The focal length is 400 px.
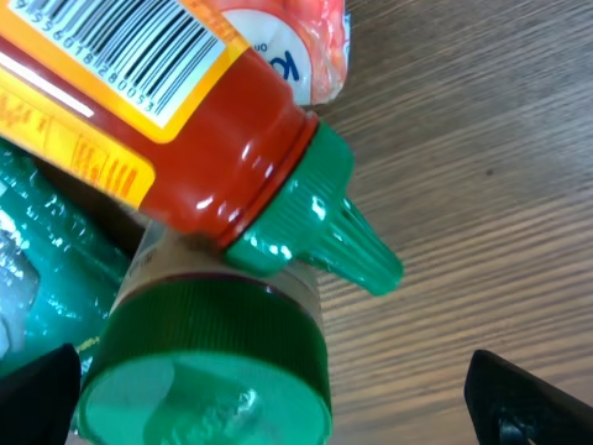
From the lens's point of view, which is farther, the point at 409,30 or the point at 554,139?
the point at 554,139

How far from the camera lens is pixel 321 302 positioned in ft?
0.651

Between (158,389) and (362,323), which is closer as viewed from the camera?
(158,389)

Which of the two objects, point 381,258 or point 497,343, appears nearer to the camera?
point 381,258

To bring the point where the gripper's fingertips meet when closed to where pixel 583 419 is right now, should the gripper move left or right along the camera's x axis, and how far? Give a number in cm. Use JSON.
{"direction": "right", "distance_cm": 5.1}

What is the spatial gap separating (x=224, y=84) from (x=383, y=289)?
6.5 cm

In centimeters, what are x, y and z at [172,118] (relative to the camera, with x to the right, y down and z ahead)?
(-2.4, -2.0, 7.5)

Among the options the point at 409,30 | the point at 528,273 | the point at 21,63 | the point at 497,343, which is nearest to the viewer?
the point at 21,63

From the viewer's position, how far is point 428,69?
138 millimetres

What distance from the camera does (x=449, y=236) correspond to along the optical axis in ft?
0.588

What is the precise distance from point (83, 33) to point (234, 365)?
2.89 inches

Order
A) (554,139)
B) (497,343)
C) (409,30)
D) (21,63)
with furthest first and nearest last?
(497,343), (554,139), (409,30), (21,63)

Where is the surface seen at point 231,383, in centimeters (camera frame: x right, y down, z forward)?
(-1.5, 3.8, 9.3)

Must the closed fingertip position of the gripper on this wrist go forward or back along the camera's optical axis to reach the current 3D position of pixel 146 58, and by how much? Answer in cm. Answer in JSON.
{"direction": "back", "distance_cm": 2.3}

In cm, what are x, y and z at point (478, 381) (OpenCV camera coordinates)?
(4.1, 3.6, 9.2)

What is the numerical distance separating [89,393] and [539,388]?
9.6cm

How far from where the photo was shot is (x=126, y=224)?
0.166 meters

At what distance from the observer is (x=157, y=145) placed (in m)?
0.077

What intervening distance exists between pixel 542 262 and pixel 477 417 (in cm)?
12.5

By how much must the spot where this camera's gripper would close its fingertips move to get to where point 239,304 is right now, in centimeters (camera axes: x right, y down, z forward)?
(-0.8, -1.5, 0.2)

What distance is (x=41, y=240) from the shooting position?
149mm

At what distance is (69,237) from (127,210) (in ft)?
0.080

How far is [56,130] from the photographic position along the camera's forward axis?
0.250ft

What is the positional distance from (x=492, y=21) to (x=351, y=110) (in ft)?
0.168

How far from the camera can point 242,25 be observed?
104 millimetres

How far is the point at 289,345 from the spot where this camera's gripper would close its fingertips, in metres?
0.007

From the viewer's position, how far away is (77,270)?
0.158 metres
